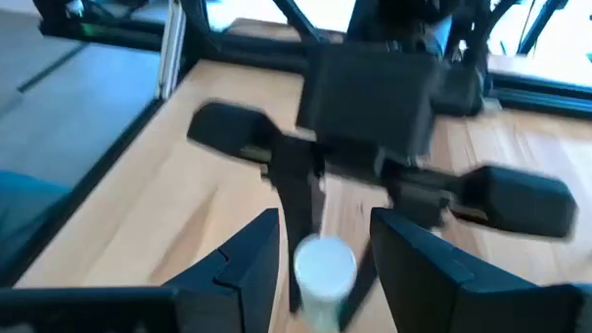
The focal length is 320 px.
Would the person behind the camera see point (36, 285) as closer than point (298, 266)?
No

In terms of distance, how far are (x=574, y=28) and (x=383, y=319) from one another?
11.068ft

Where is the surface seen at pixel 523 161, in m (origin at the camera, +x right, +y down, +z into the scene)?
(0.284, -0.007, 0.388)

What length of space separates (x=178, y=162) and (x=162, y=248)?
0.109 meters

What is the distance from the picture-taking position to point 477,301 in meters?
0.053

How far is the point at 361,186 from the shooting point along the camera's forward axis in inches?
13.71

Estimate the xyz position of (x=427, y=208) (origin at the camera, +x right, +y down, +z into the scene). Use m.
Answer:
(0.060, 0.019, 0.143)

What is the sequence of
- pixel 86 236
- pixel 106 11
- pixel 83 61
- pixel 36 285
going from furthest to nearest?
pixel 83 61, pixel 106 11, pixel 86 236, pixel 36 285

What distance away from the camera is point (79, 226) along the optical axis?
0.302 m

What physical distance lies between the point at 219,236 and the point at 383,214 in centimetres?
23.3

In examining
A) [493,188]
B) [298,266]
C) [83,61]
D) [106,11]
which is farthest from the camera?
[83,61]

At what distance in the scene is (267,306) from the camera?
0.082 m

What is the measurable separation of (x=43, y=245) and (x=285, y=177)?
0.270 meters

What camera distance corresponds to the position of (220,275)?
0.203ft

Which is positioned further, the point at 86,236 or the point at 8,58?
the point at 8,58

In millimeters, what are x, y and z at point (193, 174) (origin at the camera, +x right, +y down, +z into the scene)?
(-113, 9, 351)

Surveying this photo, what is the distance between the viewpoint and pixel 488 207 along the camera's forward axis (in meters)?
0.139

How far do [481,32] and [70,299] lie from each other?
19.5 cm

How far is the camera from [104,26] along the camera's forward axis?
53.6 cm

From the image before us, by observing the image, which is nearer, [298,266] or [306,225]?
[298,266]

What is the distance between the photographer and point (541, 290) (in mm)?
41

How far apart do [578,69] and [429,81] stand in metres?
0.616

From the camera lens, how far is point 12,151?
4.443 feet
